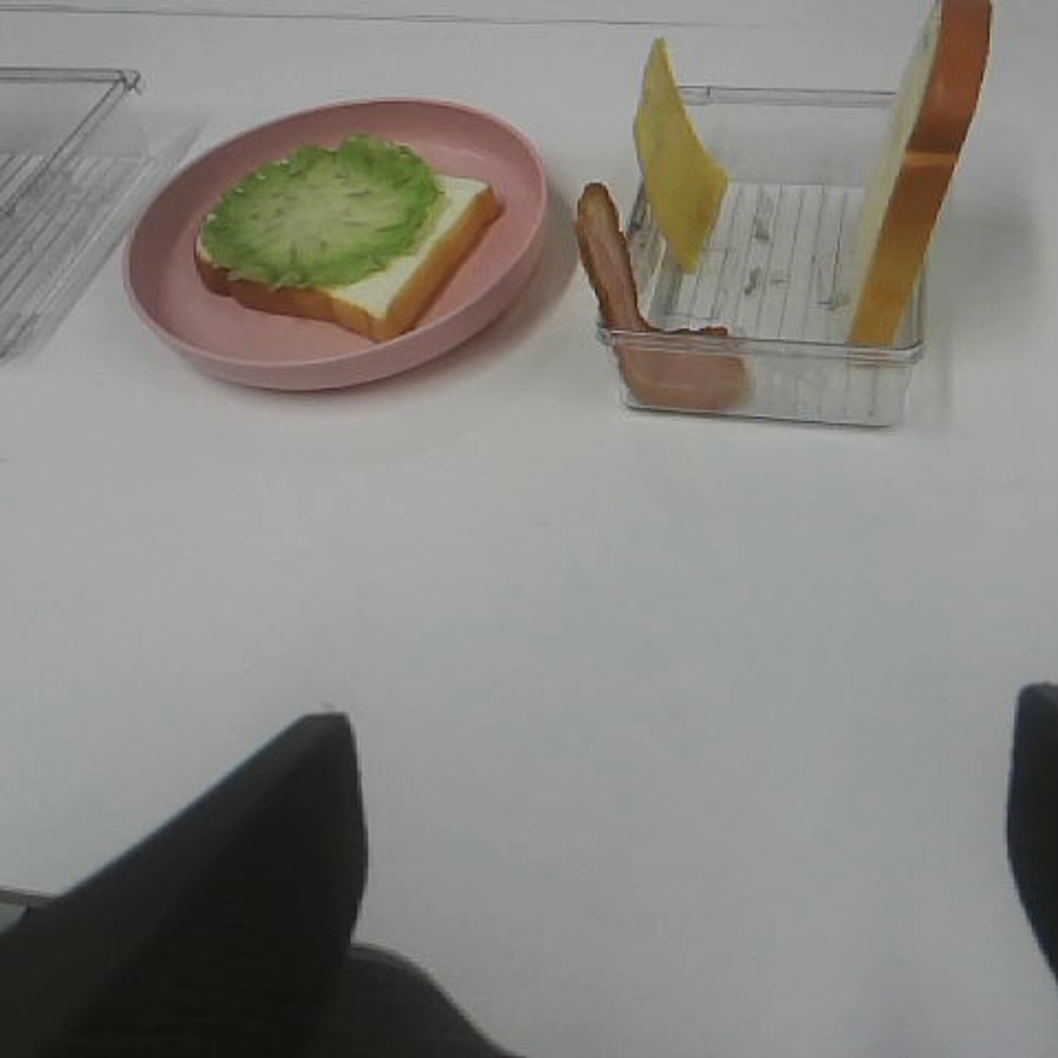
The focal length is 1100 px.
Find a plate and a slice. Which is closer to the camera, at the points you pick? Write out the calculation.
Plate: pixel (250, 347), depth ≈ 51.6 cm
Slice: pixel (944, 71), depth ≈ 40.7 cm
Depths: 40.7 < 51.6
Answer: slice
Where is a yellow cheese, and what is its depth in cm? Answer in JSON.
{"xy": [684, 181], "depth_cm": 54.1}
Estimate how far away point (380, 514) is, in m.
0.455
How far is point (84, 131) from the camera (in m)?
0.603
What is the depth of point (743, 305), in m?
0.524
